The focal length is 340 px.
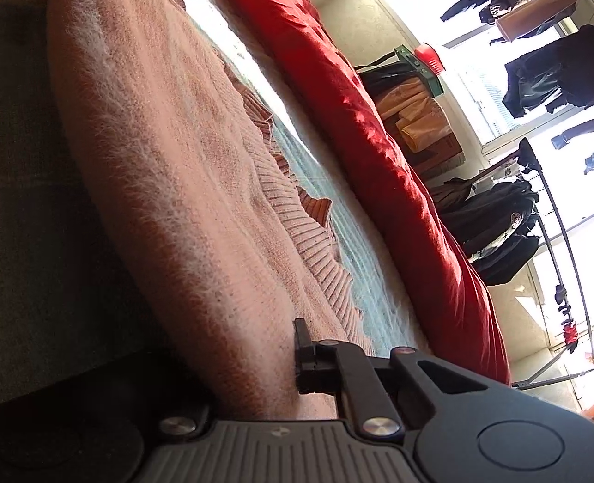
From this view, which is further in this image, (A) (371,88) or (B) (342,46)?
(B) (342,46)

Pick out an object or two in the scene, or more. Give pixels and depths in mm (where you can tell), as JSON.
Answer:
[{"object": "rolled red quilt", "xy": [361, 124], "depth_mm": 621}, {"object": "salmon-pink knit sweater", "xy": [163, 137]}]

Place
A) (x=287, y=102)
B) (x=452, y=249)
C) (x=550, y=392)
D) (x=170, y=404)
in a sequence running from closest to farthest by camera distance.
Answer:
(x=170, y=404), (x=287, y=102), (x=452, y=249), (x=550, y=392)

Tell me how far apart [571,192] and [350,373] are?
2635 mm

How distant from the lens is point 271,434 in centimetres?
5.6

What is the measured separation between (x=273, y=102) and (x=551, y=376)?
238.0 cm

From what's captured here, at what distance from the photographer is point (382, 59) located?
1.758 m

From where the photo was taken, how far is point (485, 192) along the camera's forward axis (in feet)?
5.404

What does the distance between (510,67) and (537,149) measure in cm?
70.8

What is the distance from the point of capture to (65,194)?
13.6 centimetres

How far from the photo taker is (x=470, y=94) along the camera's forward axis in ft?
6.630

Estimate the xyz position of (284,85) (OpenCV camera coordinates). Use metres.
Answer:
(-0.021, -0.295, 0.607)

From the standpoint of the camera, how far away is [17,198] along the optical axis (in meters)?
0.112

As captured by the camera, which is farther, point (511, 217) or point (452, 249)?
point (511, 217)

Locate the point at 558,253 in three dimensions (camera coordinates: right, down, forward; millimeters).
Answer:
(1830, 69, 1892)

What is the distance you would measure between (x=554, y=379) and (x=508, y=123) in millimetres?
1727

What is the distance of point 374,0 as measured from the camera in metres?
2.088

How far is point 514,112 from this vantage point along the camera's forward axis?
5.724 ft
